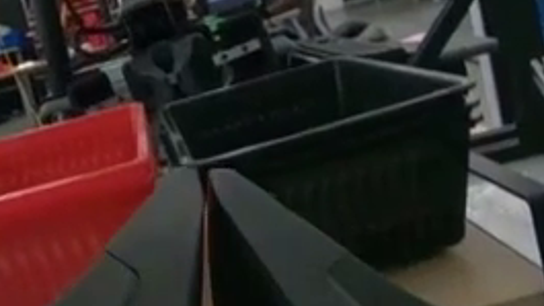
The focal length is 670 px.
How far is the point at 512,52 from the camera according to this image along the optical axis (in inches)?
30.34

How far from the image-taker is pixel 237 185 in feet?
0.33

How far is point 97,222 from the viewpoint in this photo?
0.27 metres

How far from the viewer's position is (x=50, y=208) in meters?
0.26

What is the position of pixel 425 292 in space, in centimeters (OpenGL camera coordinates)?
(5.8, -5.4, -28.5)

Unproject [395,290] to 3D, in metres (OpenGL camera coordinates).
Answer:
(0.012, -0.014, -0.072)

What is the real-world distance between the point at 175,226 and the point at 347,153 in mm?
204

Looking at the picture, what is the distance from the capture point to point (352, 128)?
0.28 metres

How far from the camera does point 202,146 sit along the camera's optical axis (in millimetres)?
386

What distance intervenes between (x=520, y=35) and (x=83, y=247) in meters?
0.62

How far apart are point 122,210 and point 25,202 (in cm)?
3.9

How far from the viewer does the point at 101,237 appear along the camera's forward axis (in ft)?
0.89

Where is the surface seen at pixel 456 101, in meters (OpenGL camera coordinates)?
(0.072, 0.021, -0.284)

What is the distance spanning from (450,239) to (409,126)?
0.192ft

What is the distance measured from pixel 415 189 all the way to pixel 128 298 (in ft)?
0.80

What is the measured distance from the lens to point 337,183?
28.7cm

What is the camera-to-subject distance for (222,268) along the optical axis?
0.09 m
